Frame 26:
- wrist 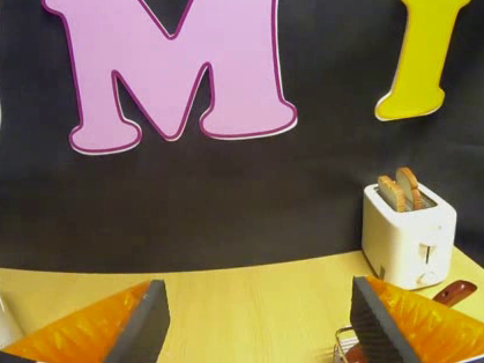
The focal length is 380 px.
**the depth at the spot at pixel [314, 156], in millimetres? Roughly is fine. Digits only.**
624

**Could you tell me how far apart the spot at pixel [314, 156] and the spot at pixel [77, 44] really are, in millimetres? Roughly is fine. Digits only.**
426

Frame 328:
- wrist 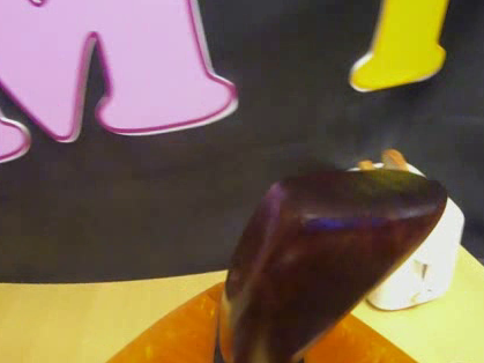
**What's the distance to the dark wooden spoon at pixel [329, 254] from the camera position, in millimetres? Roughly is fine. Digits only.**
58

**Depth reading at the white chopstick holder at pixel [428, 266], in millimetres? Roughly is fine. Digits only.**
413

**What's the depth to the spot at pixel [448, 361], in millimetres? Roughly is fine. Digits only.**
370

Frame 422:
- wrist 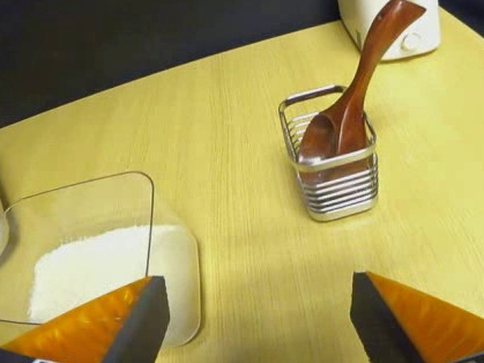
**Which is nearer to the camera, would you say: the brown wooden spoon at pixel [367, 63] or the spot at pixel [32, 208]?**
brown wooden spoon at pixel [367, 63]

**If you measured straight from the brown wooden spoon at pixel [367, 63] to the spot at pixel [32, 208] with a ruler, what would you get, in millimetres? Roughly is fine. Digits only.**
380

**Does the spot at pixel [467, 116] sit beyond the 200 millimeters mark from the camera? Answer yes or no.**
yes

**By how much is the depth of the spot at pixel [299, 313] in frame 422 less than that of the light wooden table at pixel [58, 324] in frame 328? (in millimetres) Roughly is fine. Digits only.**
218

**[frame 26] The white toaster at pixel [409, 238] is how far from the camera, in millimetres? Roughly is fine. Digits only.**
545

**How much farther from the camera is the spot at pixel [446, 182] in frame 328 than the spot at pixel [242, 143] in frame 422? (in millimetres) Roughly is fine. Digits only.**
87

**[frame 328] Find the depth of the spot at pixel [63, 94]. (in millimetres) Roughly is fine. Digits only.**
350

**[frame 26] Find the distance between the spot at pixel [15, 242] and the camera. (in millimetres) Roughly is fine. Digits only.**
649

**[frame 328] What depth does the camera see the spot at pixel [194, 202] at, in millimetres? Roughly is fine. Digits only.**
512

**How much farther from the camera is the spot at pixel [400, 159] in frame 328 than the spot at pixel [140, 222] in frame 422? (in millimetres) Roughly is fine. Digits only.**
91

